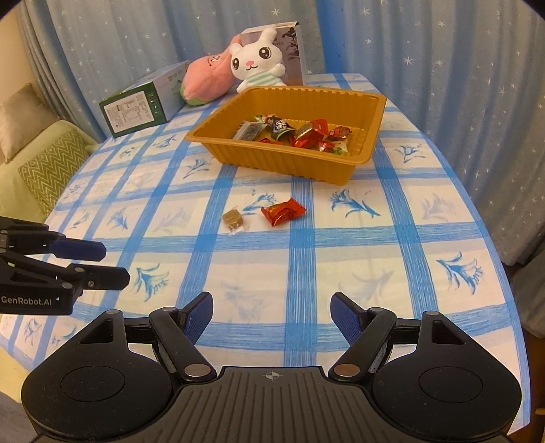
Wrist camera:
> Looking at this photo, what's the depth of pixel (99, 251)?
About 201 mm.
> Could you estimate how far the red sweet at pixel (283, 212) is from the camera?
About 290 mm.
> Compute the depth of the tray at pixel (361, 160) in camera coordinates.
About 254 mm.
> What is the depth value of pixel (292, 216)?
About 297 mm.
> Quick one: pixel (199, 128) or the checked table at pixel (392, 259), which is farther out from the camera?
Pixel (199, 128).
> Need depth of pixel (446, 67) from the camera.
About 480 mm.
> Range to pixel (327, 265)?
About 254 mm.
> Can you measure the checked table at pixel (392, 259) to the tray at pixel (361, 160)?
About 109 mm.
